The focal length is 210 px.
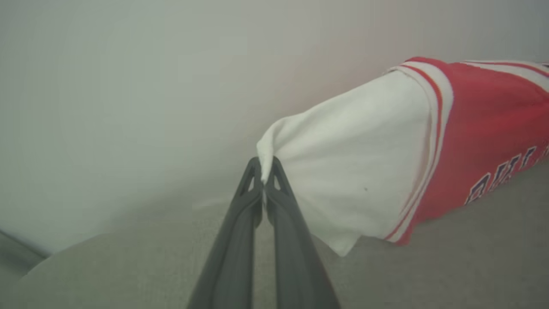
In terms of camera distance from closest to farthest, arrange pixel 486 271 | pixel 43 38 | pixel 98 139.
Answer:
pixel 486 271
pixel 43 38
pixel 98 139

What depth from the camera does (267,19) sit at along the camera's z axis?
0.29 m

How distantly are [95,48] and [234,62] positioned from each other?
17.8cm

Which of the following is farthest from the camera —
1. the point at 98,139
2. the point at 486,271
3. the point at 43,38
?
the point at 98,139

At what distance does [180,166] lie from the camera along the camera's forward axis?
14.14 inches

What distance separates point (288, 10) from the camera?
0.928 ft

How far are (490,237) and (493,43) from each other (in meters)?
0.36

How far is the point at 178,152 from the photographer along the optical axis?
0.34m

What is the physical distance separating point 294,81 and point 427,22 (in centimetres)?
22.2

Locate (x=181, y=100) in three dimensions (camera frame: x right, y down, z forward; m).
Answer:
(-0.136, -0.071, 0.308)

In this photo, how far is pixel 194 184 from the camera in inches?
15.12

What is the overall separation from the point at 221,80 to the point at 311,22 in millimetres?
154

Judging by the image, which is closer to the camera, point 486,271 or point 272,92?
point 486,271

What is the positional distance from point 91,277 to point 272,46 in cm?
35.3

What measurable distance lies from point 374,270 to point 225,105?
279 mm

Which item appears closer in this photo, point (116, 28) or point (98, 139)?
point (116, 28)

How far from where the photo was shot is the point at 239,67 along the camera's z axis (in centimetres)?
31.4

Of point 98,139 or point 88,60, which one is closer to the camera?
point 88,60

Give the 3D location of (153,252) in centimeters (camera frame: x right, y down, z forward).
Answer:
(-12.7, 11.1, 21.7)

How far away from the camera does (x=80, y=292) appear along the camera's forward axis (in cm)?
19.2

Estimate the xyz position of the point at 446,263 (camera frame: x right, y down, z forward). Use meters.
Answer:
(0.145, 0.096, 0.167)

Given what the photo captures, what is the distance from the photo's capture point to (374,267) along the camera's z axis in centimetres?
17.5

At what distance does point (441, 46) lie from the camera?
33.3cm
